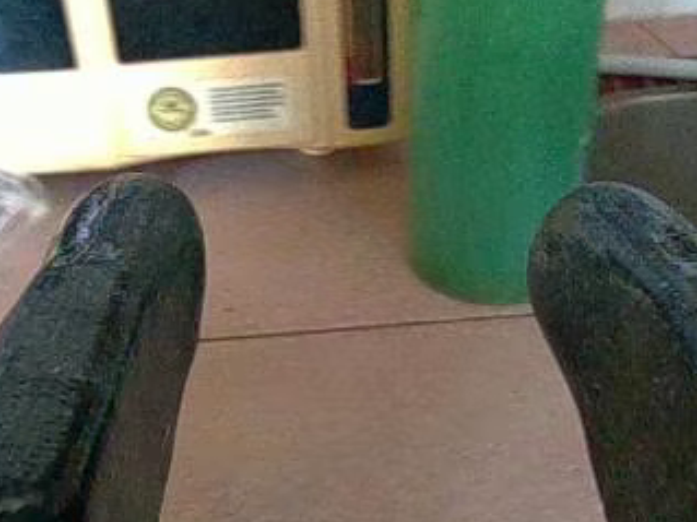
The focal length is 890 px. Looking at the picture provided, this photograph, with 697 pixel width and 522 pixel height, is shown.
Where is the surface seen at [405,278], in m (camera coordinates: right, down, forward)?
(0.020, 0.006, 0.315)

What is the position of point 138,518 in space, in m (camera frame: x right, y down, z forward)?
(-0.018, 0.022, 0.077)

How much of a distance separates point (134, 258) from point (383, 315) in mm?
218

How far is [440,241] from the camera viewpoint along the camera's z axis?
0.297 metres

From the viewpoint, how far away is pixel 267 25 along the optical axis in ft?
1.034

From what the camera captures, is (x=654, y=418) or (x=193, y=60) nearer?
(x=654, y=418)

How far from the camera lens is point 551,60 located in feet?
0.831

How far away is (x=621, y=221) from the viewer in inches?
3.82

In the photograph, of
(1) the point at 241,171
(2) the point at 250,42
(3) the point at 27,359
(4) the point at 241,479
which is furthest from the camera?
(1) the point at 241,171

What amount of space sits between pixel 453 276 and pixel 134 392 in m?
0.234

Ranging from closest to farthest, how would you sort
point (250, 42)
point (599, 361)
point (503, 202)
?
point (599, 361) < point (503, 202) < point (250, 42)

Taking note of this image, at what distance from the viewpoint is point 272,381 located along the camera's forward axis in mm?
276

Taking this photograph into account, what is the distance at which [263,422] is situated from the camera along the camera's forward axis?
263 mm

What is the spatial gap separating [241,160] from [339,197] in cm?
5.3

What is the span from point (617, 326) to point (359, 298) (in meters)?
0.220

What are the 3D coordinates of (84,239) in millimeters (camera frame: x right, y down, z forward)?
(-26, -2, 87)

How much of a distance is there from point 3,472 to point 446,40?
216 mm

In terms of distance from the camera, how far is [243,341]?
0.956ft

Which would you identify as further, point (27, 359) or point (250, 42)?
point (250, 42)

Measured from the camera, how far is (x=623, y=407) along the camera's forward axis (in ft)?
0.283

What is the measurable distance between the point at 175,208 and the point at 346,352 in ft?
0.631

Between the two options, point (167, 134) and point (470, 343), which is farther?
point (167, 134)

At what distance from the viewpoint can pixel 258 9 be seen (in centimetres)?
31.1
